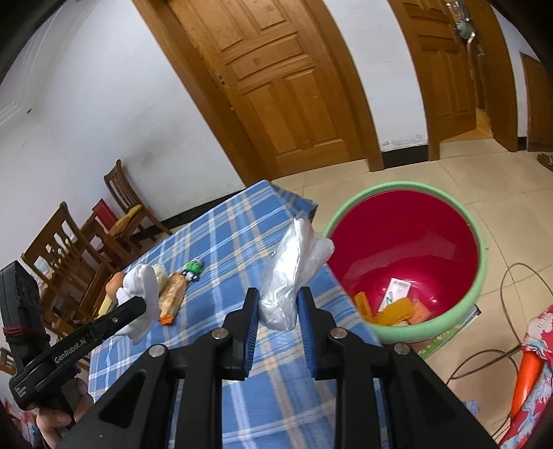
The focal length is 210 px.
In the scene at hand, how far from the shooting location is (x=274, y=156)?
1558 mm

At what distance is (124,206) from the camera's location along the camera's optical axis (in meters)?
1.686

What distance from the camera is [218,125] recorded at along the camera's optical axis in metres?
1.187

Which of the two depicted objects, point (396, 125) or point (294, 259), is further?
point (396, 125)

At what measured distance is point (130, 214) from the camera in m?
1.536

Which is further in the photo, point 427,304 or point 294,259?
point 427,304

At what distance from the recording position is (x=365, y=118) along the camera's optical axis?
1.008 metres

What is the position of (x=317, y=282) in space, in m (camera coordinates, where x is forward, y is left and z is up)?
(0.232, -0.046, -0.047)

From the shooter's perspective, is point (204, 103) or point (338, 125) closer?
point (204, 103)

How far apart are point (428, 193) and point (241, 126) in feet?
4.816

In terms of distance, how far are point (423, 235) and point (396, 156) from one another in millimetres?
1093

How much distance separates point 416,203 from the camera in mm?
287

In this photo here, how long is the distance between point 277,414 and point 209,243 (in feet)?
1.033

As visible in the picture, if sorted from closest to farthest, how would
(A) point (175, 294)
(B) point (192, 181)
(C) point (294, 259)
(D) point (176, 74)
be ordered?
(C) point (294, 259), (A) point (175, 294), (D) point (176, 74), (B) point (192, 181)

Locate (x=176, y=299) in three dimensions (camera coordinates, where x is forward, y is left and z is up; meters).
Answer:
(0.297, 0.157, -0.092)

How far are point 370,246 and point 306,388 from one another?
0.968 feet

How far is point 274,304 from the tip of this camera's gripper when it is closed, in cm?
1.6

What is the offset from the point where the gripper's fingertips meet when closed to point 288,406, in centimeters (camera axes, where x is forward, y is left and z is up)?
(1.7, -0.9, -11.1)

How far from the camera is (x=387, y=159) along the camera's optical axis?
1.165 metres

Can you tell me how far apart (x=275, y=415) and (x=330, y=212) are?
1.109 m

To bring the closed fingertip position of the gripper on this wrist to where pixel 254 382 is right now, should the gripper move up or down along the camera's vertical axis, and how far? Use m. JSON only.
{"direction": "down", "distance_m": 0.104}

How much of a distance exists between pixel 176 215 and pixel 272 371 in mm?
1971

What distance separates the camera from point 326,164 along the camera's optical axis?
1.511 m

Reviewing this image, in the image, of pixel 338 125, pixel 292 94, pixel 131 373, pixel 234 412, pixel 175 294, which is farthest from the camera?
pixel 338 125

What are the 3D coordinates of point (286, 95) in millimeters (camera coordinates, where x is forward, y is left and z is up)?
(1185, -62, 972)

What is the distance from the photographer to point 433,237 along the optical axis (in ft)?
0.980

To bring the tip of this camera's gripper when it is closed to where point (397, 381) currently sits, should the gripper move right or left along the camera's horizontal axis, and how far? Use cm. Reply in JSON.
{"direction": "right", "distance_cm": 3.9}
